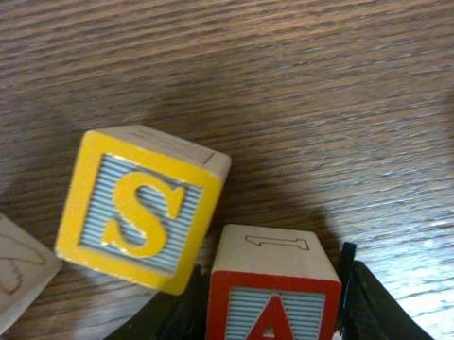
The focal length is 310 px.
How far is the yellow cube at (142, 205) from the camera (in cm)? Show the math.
Real span ≈ 3.1 cm
Opposite edges: (72, 181), (207, 228)
Span in the image = √((207 - 72)² + (228 - 181)²) = 143 px
Depth = focal length × real span / span in the image = 310 × 3.1 / 143 = 6.7 cm
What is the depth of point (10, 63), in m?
0.092
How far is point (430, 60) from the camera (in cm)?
9.2
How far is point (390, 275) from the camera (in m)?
0.104
